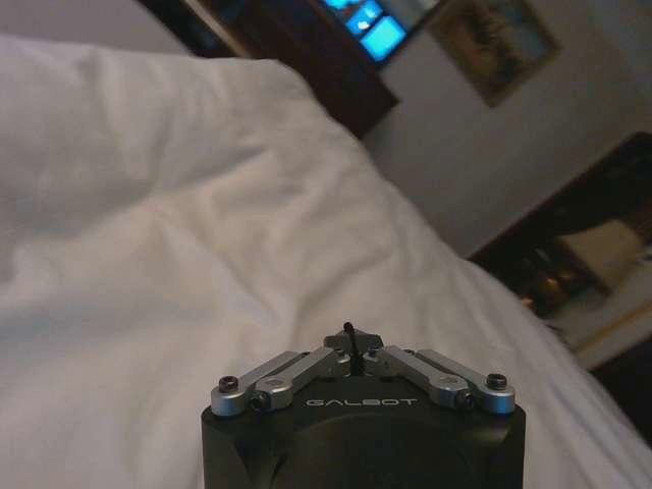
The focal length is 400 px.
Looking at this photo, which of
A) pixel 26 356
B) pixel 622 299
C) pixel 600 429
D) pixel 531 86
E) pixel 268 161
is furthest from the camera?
pixel 531 86

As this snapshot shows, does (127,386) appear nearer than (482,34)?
Yes

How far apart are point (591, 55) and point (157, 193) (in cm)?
363.7

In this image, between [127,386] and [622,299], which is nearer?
[127,386]

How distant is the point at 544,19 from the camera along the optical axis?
2.868m

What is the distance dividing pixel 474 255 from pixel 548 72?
5.107 ft

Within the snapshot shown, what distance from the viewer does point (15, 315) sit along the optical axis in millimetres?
179

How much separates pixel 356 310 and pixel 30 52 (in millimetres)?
361

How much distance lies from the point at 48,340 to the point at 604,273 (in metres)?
2.594

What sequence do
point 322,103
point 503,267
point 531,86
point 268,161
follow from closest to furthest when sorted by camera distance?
point 268,161 < point 322,103 < point 531,86 < point 503,267

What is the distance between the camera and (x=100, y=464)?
17.0 centimetres

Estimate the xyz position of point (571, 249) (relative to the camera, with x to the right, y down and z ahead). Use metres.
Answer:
(1.371, -0.016, 2.258)

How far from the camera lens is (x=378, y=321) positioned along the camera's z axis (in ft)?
1.573

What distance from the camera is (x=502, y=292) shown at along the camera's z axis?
144.1cm

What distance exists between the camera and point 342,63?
2.618 meters

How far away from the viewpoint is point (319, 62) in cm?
262.4

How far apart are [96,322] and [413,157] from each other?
333.5 centimetres

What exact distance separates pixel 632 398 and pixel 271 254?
2.151m

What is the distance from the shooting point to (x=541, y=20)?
2.872 metres

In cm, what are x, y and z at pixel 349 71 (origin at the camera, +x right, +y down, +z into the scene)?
(14.5, -118.3, 263.6)

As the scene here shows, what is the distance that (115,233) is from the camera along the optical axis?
0.268 metres

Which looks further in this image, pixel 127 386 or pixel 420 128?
pixel 420 128

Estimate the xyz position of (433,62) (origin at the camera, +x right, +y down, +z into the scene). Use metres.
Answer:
(0.796, -1.428, 3.021)
